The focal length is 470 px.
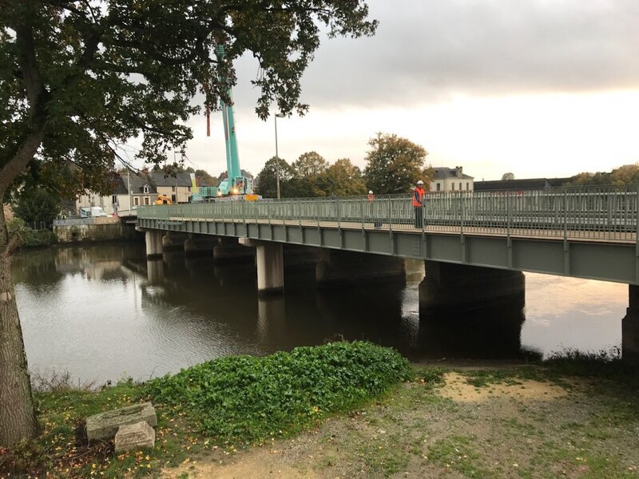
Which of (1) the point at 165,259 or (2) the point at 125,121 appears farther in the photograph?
(1) the point at 165,259

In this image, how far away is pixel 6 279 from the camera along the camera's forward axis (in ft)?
22.1

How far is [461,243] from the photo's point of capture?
14.0 meters

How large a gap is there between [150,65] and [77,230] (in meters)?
65.4

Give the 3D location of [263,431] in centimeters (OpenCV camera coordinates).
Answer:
(-89, 304, 745)

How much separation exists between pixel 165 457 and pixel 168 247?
50.6m

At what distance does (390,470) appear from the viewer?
6434 mm

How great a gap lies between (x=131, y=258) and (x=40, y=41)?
48.7 meters

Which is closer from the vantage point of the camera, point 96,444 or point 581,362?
point 96,444

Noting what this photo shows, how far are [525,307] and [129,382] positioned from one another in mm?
18699

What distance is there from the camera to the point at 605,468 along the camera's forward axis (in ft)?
21.6

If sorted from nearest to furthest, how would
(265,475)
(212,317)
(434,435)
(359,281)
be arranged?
(265,475) → (434,435) → (212,317) → (359,281)

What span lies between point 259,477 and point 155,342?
14.4 metres

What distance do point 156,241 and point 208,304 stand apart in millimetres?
28777

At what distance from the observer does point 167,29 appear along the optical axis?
317 inches

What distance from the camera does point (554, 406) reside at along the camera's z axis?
929 cm

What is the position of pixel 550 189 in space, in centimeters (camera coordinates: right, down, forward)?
(584, -126, 1188)

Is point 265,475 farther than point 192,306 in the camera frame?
No

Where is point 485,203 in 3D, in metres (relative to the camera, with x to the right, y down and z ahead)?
(4.89, -1.07, 13.88)

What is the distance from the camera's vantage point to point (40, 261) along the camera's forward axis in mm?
49750

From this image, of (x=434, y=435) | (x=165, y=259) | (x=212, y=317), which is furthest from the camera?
(x=165, y=259)

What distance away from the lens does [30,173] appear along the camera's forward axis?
925 centimetres

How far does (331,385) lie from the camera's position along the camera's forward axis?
9.16m
